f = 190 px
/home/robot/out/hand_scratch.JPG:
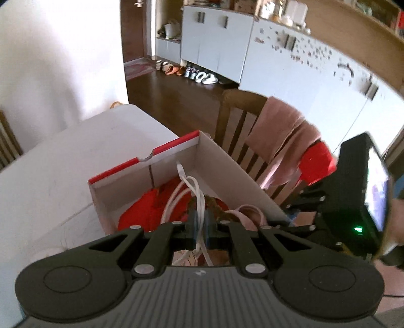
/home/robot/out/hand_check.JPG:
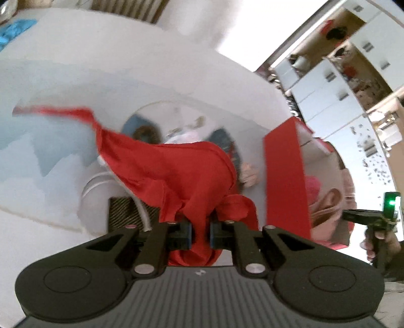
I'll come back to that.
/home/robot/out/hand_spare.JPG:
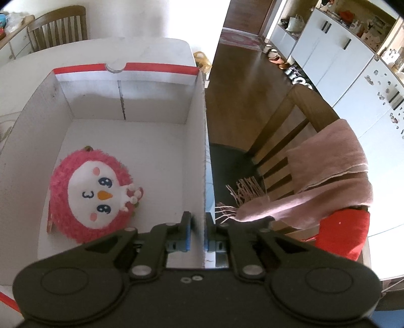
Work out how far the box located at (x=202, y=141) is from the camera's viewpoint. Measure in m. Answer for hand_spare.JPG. 0.15 metres
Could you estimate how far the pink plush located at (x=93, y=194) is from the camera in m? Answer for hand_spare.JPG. 0.14 metres
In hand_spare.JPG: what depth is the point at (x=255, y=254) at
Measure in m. 0.06 metres
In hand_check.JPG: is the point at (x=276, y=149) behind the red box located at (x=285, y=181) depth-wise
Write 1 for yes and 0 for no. 1
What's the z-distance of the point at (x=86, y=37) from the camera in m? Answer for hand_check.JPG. 0.31 metres
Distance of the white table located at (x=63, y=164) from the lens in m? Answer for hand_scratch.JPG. 0.37 metres
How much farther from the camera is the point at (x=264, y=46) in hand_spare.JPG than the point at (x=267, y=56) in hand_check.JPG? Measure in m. 0.97 metres
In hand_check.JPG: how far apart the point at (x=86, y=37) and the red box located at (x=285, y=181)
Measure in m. 0.55 metres
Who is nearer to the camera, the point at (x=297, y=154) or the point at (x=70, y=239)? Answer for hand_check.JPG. the point at (x=70, y=239)
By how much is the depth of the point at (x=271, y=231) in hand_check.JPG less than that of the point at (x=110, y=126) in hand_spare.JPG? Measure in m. 0.18 metres
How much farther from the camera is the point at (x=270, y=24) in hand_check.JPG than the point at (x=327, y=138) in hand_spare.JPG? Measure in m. 0.55 metres
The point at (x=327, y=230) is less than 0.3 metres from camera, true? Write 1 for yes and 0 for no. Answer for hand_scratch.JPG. 1
